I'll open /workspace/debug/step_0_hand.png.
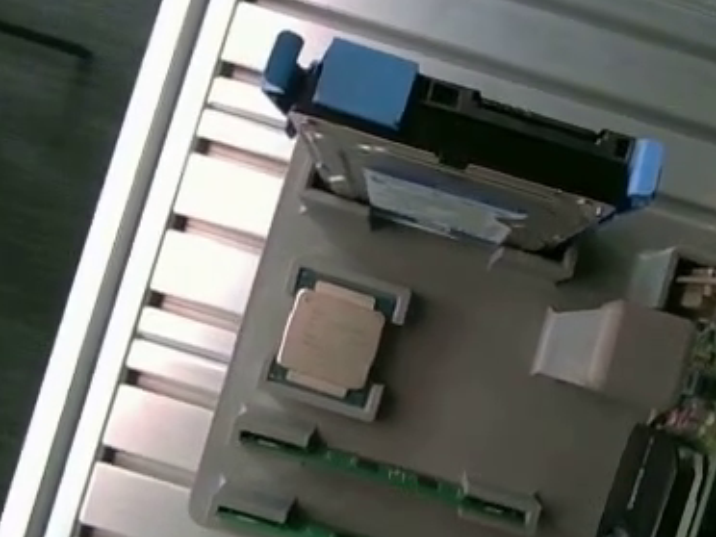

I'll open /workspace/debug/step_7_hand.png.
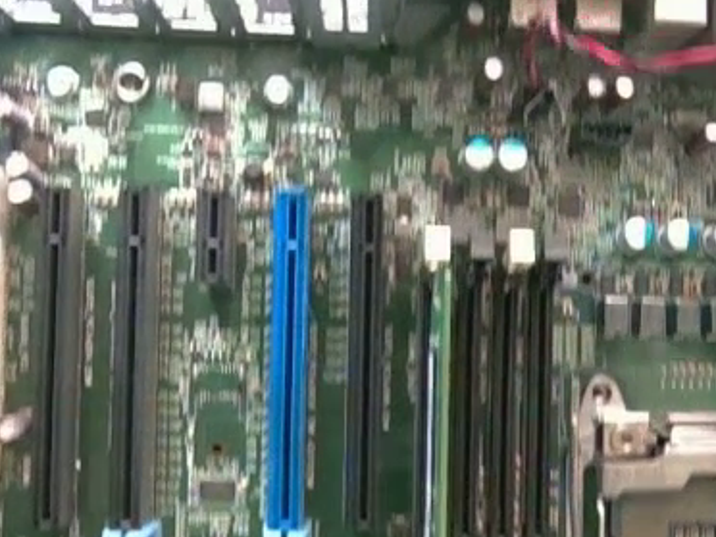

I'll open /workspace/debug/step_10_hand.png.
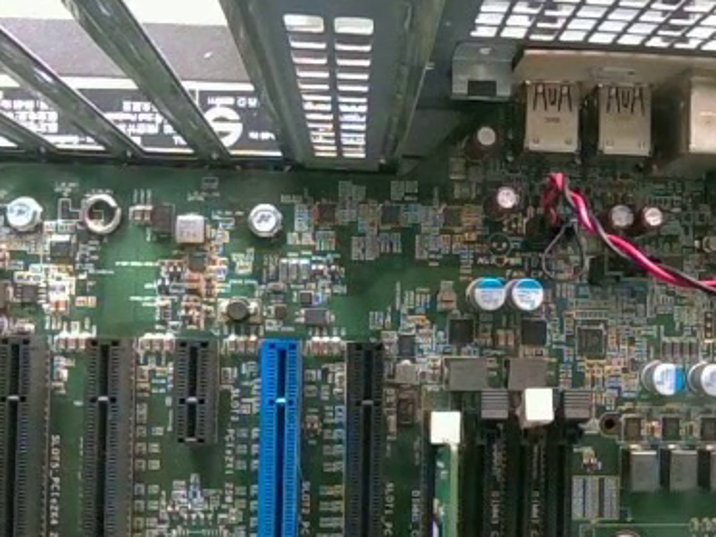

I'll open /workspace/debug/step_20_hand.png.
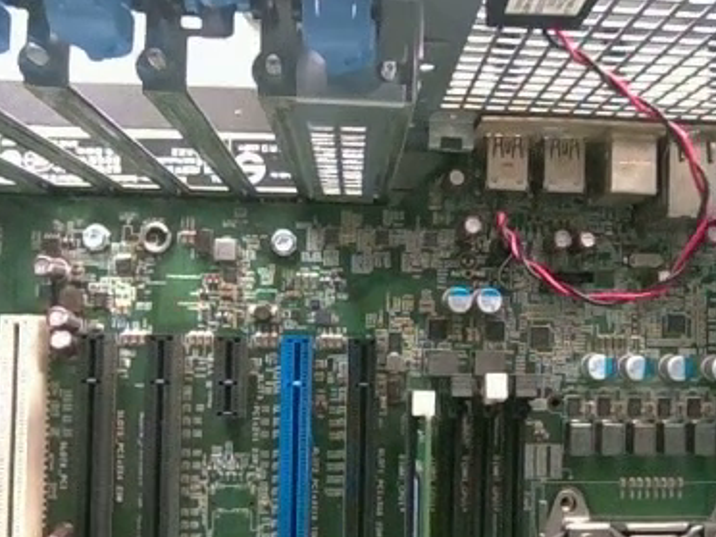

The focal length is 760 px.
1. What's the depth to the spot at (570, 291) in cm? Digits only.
23.5
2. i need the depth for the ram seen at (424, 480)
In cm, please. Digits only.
21.0
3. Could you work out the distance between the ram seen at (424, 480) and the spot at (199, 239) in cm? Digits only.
10.3
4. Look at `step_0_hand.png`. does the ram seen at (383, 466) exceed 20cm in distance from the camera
yes
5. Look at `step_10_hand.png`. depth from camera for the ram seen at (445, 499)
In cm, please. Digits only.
17.3
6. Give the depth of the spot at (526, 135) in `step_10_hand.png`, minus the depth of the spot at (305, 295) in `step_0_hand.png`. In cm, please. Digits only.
-17.7
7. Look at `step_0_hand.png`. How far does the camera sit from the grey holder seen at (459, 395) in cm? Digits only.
36.2
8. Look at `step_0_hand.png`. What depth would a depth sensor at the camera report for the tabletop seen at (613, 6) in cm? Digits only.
38.0
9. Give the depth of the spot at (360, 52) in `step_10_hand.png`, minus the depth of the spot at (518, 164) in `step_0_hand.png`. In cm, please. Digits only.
-11.0
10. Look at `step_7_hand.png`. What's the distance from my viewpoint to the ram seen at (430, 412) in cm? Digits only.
20.3
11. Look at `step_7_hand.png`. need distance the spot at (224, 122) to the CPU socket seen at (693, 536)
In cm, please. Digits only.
17.6
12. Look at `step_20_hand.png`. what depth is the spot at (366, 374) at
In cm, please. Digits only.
23.4
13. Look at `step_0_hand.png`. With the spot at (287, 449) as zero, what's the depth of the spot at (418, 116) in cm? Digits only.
-12.0
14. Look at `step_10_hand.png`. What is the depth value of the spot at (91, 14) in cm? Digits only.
10.4
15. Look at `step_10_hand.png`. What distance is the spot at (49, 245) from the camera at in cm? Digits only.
19.2
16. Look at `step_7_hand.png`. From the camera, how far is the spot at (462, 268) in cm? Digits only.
20.9
